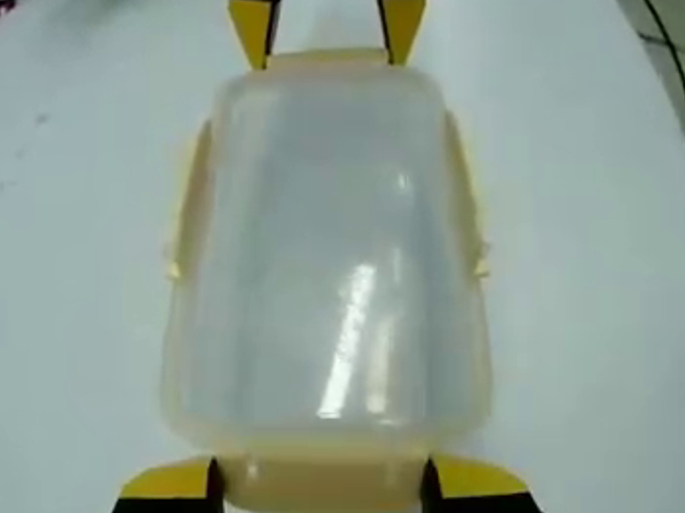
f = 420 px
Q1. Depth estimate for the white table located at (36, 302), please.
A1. 24 centimeters

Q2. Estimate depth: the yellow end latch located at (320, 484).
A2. 11 centimeters

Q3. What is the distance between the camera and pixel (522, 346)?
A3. 21 centimeters

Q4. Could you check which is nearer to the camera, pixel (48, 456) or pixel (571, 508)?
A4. Pixel (571, 508)

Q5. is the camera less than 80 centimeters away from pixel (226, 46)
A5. Yes

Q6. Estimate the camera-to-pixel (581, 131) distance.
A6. 27 centimeters

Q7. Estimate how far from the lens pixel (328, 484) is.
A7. 11 centimeters

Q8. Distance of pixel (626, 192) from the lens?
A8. 24 centimeters

